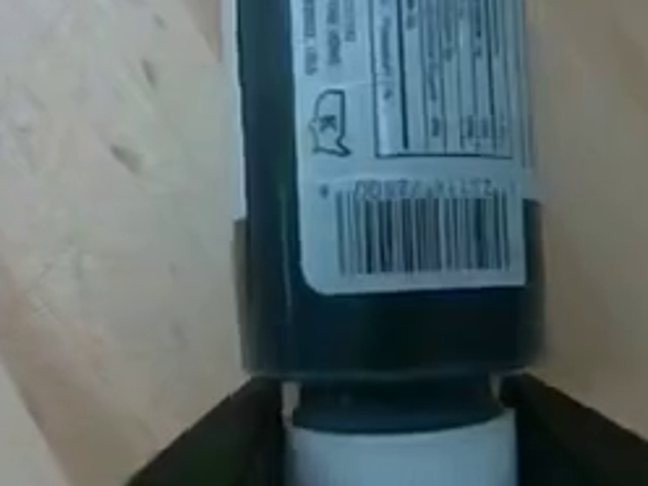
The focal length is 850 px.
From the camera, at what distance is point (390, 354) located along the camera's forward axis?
83mm

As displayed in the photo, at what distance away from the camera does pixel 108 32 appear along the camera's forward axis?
11.5cm

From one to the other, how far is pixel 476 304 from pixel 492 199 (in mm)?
11

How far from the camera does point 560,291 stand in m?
0.114

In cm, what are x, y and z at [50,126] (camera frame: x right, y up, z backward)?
(-3.7, 1.6, -11.4)

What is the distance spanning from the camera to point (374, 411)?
0.283 ft

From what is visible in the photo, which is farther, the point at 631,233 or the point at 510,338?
the point at 631,233

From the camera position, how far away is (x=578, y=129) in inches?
4.54

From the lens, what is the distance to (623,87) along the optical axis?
11.6cm

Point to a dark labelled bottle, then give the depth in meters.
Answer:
(380, 43), 0.083 meters

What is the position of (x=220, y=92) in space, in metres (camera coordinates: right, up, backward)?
(-0.014, 0.020, -0.114)

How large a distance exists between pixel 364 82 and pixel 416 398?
0.032m

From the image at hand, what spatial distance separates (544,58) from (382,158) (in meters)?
0.044

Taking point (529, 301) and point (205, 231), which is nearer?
point (529, 301)

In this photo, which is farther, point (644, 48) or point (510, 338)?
point (644, 48)

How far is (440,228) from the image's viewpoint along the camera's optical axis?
0.083 meters

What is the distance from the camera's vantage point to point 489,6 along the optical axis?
0.287 feet
